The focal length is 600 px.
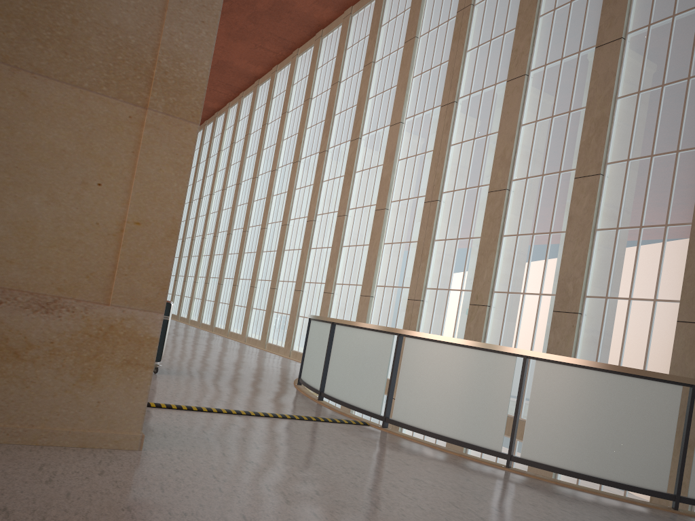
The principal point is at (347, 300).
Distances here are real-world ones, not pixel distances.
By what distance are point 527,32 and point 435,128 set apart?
15.4 ft

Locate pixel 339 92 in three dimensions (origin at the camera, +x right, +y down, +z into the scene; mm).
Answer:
(-385, -10233, 29640)

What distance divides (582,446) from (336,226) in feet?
65.1

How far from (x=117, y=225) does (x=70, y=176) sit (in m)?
0.63

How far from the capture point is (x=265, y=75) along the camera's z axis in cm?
4047

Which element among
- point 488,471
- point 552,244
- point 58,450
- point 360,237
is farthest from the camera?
point 360,237

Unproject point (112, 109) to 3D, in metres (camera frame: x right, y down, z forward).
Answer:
(-2.38, -1.93, 6.07)

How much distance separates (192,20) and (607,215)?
37.8 feet

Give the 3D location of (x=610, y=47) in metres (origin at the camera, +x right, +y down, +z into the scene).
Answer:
(6.69, -6.42, 15.28)

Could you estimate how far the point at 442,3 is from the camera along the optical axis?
898 inches

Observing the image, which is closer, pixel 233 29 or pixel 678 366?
pixel 678 366

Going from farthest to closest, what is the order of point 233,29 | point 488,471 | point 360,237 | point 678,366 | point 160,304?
point 233,29 > point 360,237 > point 678,366 > point 488,471 > point 160,304

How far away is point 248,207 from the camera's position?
38.4m

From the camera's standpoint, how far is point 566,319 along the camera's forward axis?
49.2 ft

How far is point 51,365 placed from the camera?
232 inches

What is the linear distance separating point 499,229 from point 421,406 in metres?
9.28

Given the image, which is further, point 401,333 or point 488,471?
point 401,333

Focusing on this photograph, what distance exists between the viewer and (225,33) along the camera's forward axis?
3533cm

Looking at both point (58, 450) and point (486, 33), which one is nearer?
point (58, 450)

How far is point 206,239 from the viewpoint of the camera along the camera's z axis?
46537mm

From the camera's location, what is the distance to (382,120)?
25366 millimetres

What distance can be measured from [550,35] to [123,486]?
1725 centimetres

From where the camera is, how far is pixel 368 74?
26883 mm
